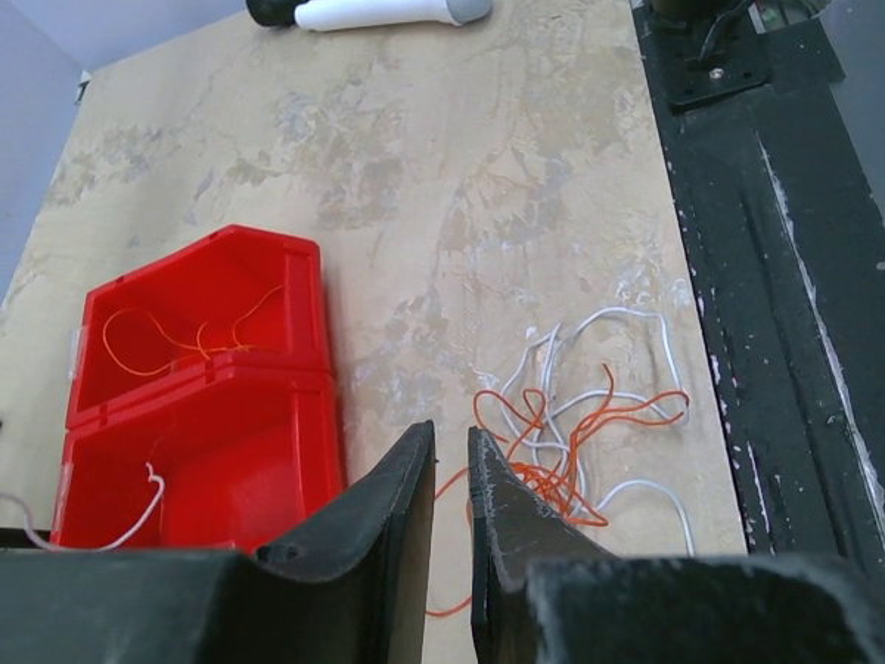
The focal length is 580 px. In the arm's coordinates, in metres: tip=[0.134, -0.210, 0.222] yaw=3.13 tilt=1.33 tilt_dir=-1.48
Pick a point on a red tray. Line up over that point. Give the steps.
Red tray: pixel (241, 440)
Going straight down, the gripper lands at: (598, 547)
Error right in the image ≈ -0.260 m
Error up in the image ≈ 0.088 m
Image right, in the arm's axes = (cos(yaw), sin(yaw)) = (cos(3.13), sin(3.13)) = (-1.000, 0.012)
Image up, in the arm's axes = (-sin(yaw), cos(yaw)) = (-0.012, -1.000)
Move = error right · image right + error up · image up = -0.260 · (-1.000, 0.012) + 0.088 · (-0.012, -1.000) = (0.259, -0.091) m
New position = tip + move = (0.134, -0.210) + (0.259, -0.091) = (0.393, -0.301) m
Length of the move = √(0.259² + (-0.091)²) = 0.275 m
Lined up already (within 0.02 m)? 0.275 ≥ 0.02, so no
